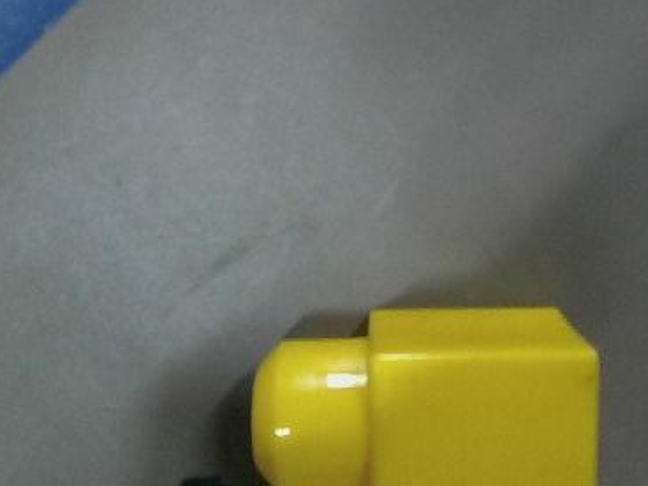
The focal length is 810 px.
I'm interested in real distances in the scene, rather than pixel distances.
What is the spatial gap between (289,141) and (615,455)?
0.296 feet

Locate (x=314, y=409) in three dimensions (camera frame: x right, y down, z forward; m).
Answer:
(-0.001, 0.027, 0.136)

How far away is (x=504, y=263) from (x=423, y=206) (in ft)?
0.06

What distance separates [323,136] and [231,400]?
5.4 cm

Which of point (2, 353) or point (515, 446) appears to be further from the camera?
point (2, 353)

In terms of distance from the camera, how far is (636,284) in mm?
155

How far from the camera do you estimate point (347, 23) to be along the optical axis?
0.15 meters

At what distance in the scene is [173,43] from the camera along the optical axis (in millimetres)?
152

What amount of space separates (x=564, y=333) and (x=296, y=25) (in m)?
0.07

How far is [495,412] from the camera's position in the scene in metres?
0.13

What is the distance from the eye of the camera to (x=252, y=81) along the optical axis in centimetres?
15.3

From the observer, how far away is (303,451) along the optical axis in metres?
0.14

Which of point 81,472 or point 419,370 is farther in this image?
point 81,472

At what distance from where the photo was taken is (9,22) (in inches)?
6.03

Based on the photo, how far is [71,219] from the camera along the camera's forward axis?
0.16 m

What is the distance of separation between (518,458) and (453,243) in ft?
0.14

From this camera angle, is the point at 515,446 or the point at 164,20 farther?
the point at 164,20

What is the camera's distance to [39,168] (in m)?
0.16

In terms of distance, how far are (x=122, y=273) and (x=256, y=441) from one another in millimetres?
43

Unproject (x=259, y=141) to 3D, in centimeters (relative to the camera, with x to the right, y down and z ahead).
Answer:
(-1.2, -1.9, 15.4)

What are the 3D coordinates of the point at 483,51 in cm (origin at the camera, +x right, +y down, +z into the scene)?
(3.0, -3.6, 14.9)
